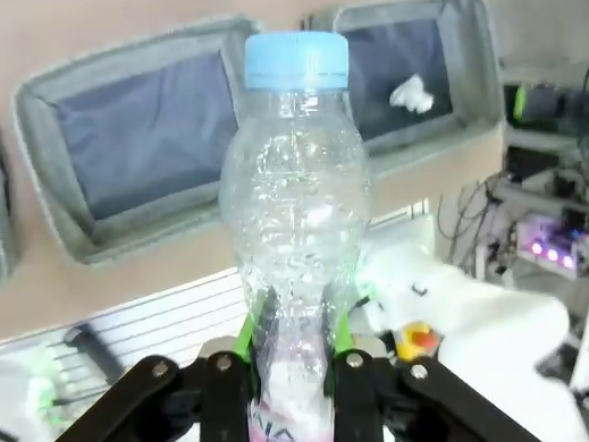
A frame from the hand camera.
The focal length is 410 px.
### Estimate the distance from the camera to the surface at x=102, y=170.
46.3 centimetres or so.

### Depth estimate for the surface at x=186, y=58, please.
Approximately 46.3 centimetres.

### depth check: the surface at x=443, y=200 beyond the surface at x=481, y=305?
Yes.

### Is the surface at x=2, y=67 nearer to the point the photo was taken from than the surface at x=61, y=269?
Yes.

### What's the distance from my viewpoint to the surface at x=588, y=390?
I'd estimate 163.0 centimetres.

